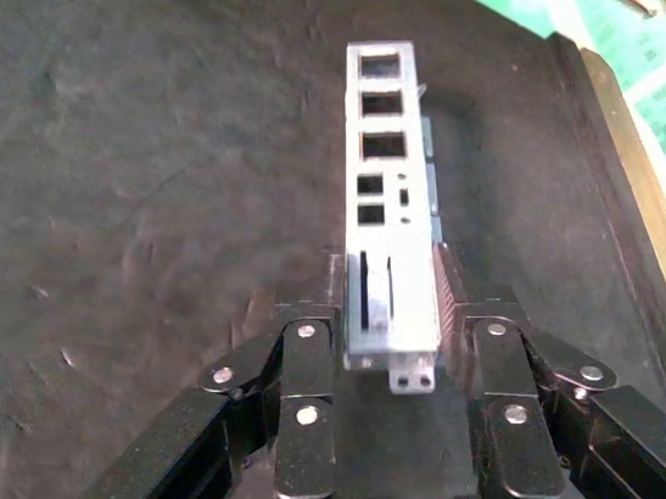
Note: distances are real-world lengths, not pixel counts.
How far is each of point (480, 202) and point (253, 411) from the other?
7.06 inches

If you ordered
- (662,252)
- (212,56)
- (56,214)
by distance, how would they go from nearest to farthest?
(56,214) < (212,56) < (662,252)

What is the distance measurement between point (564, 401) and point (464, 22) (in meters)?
0.28

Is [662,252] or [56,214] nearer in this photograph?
[56,214]

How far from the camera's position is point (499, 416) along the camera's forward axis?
0.09 meters

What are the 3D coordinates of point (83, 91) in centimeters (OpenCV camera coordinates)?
(-7.7, -4.8, 16.7)

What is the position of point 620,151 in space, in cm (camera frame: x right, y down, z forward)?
(19.6, -6.7, 35.1)

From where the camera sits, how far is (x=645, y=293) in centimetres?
29.6

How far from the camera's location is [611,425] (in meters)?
0.09

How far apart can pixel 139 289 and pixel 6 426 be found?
0.04 metres

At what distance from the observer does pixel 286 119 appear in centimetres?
20.9

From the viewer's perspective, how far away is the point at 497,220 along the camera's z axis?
255 millimetres

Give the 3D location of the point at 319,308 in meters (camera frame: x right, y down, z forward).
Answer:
(-0.003, 0.014, 0.130)

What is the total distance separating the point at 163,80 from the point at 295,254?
7.5 cm

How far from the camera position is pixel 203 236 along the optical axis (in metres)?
0.17

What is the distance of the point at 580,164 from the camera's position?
323 mm

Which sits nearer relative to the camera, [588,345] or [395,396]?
[395,396]

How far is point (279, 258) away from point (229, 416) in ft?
0.28

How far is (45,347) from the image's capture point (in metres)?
0.13

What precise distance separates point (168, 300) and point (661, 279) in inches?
11.39

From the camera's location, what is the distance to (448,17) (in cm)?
31.5

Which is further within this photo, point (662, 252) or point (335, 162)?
point (662, 252)

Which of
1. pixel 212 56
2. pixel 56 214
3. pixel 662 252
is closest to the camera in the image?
pixel 56 214
